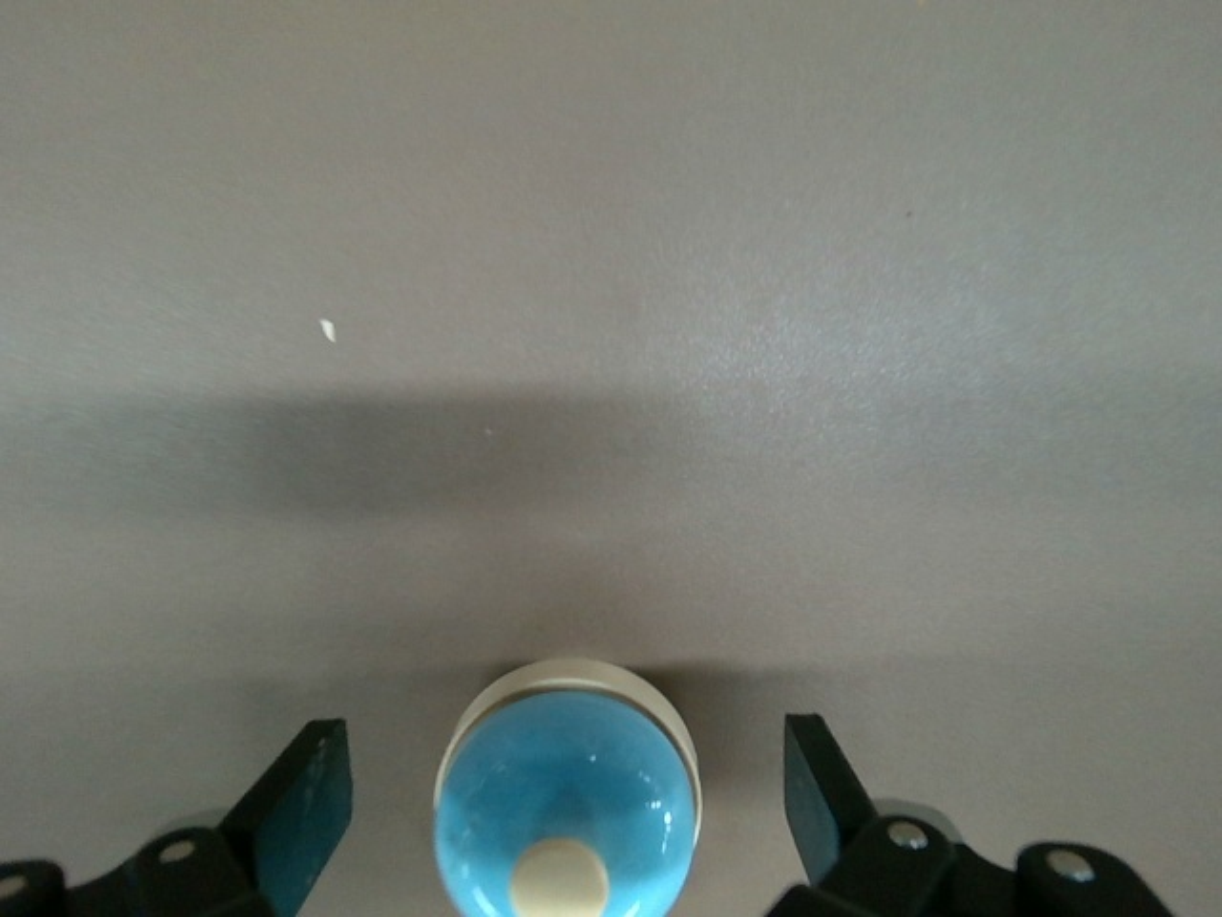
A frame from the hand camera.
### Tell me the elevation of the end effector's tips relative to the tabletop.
About 22 millimeters.

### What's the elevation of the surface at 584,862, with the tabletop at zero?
About 39 millimeters.

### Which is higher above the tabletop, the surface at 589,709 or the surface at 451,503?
The surface at 589,709.

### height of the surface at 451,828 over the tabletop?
About 31 millimeters.

